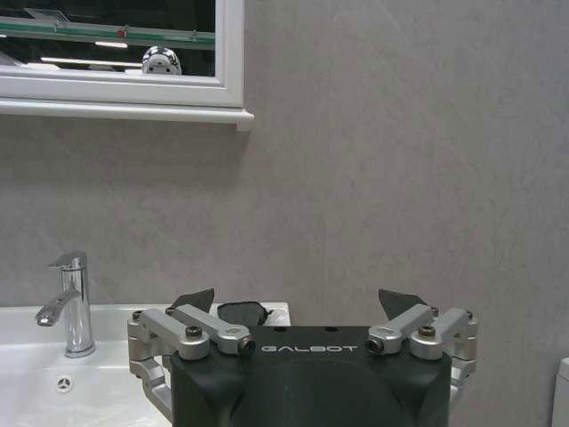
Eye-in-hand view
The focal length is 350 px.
the spot at [14, 49] range from camera (cm)	62.1
depth to the dark towel @ [240, 312] (cm)	68.8
the spot at [214, 172]–the dark towel @ [240, 312] distance (cm)	29.0
the spot at [132, 262] depth estimate (cm)	71.8
the spot at [381, 120] depth (cm)	75.7
the spot at [132, 262] to the spot at [14, 49] straight line (cm)	44.3
